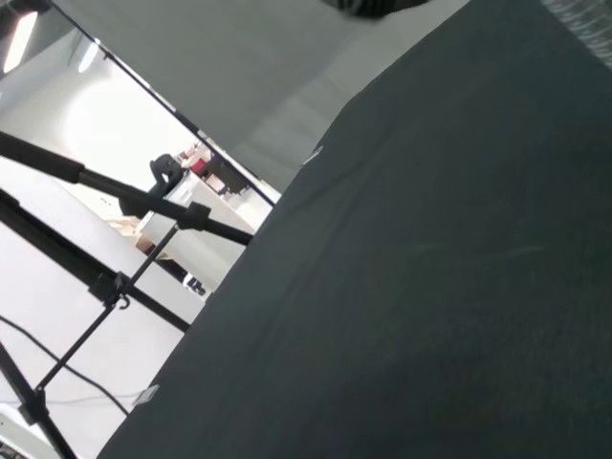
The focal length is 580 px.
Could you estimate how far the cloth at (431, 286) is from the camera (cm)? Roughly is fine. Depth: 32 cm.
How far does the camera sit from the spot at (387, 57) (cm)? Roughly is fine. Depth: 176 cm.
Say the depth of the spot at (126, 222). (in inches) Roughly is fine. Around 132 in.
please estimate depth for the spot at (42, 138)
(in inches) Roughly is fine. 319 in from the camera.
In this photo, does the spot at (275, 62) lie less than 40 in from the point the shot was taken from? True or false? false
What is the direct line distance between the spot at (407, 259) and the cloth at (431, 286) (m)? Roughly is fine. It comes to 0.05 m.
